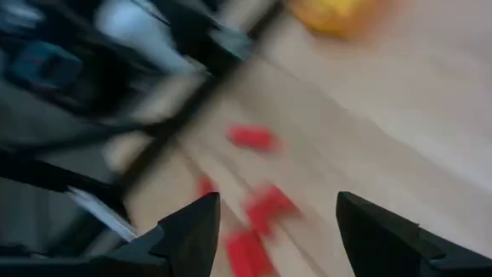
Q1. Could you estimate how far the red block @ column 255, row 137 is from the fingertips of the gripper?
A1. Roughly 34.7 centimeters.

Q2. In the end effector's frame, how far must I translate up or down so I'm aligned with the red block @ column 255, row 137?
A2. 7.6 centimeters down.

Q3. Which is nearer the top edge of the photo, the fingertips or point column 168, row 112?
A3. Point column 168, row 112.

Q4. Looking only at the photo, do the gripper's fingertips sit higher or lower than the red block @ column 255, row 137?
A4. Lower.

